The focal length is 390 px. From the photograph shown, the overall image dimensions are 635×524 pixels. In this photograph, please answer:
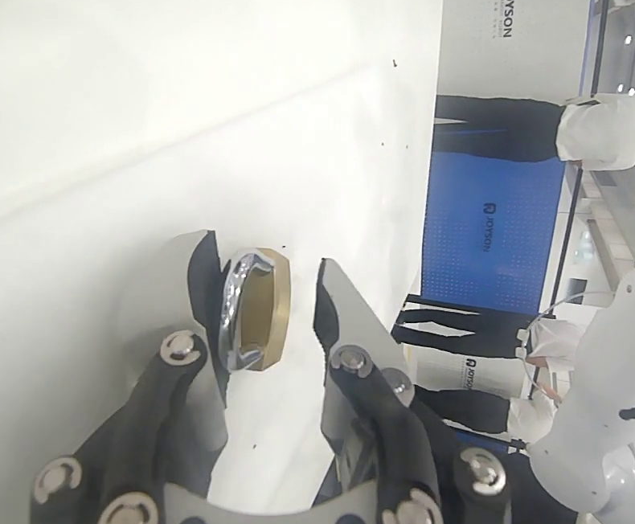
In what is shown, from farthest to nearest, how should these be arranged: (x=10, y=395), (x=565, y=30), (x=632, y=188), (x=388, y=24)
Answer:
(x=632, y=188)
(x=565, y=30)
(x=388, y=24)
(x=10, y=395)

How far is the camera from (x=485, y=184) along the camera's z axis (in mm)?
2900

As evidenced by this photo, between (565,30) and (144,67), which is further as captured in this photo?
(565,30)

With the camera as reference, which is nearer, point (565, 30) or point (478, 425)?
point (565, 30)

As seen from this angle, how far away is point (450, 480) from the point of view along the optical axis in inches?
2.84

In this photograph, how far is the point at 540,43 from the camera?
2.35 metres

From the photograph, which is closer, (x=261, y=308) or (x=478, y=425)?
(x=261, y=308)

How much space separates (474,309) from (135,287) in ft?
11.67

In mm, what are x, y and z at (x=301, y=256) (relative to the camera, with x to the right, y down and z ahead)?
(-9, -3, 212)

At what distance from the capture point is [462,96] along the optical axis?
2628mm

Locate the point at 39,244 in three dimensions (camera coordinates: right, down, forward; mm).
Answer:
(-64, -4, 82)

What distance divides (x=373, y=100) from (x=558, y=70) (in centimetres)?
272.0

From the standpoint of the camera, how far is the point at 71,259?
9.0 centimetres

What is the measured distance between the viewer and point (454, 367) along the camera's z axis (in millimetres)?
3654

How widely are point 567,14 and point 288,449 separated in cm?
290.3

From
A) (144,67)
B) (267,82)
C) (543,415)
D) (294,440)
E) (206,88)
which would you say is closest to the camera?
(144,67)

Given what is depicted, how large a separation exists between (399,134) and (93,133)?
13.01 inches

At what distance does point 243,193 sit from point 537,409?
3779 millimetres

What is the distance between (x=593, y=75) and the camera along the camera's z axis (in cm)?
239.5

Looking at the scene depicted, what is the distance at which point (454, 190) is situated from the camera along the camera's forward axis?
301.6 cm

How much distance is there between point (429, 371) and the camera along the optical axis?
380.4 centimetres

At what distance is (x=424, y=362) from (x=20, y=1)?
13.134ft

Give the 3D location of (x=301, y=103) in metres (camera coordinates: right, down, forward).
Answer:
(-0.008, -0.076, 0.186)
